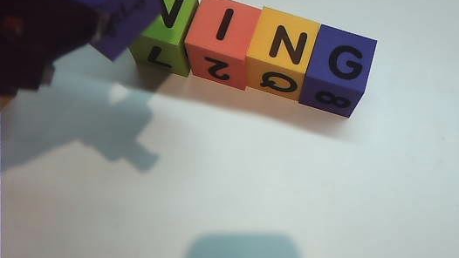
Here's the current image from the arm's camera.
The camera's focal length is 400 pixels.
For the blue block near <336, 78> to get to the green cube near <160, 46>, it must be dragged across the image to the left.
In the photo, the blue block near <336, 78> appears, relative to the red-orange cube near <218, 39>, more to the right.
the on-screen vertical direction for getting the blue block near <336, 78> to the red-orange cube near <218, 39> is up
